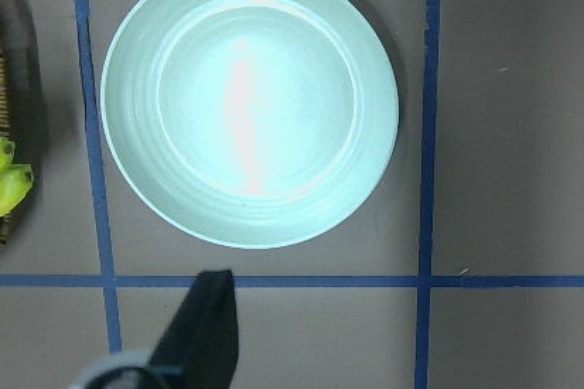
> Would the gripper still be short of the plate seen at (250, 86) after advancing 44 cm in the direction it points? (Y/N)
N.
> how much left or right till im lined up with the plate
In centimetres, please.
Left: 11.2 cm.
